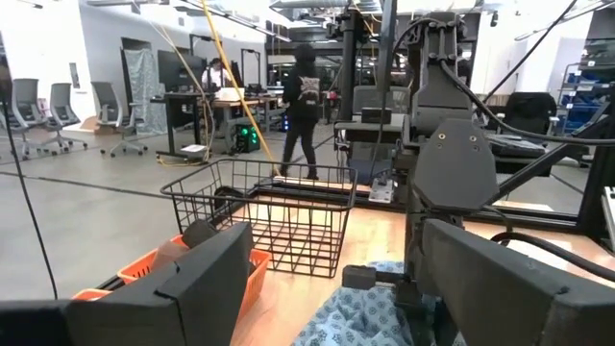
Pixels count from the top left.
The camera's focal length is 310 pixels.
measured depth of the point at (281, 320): 39 cm
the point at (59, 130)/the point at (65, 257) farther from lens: the point at (59, 130)
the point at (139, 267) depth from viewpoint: 40 cm
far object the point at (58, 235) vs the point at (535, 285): the point at (58, 235)
